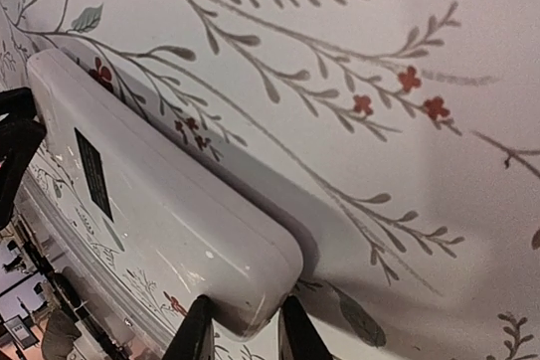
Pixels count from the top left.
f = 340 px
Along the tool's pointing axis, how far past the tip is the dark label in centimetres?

3.0 cm

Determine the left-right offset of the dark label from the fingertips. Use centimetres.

Left: 5.1 cm

